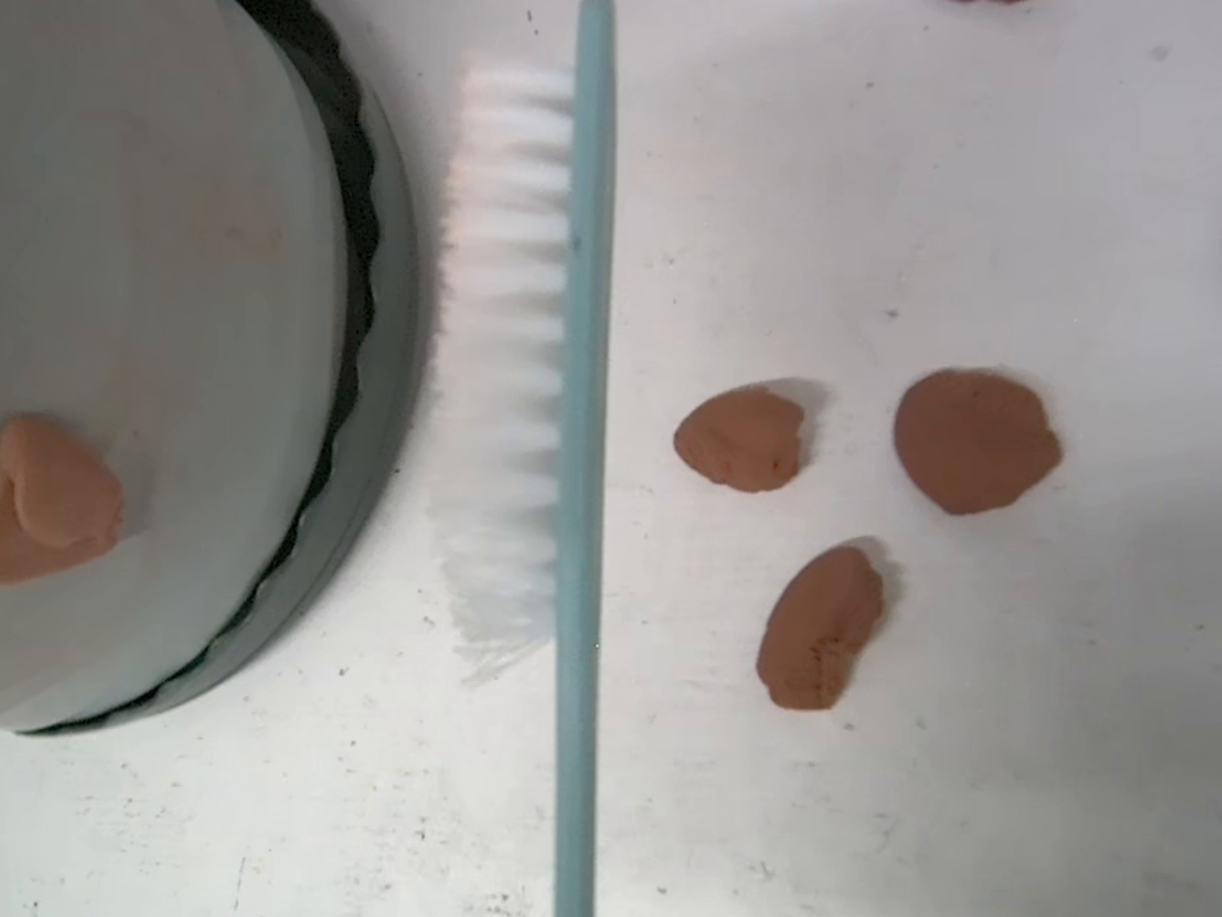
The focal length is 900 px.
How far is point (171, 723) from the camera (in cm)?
25.6
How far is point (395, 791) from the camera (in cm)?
22.2
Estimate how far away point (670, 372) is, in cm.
20.4
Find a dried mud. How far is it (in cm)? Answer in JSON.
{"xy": [47, 505], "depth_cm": 16.7}
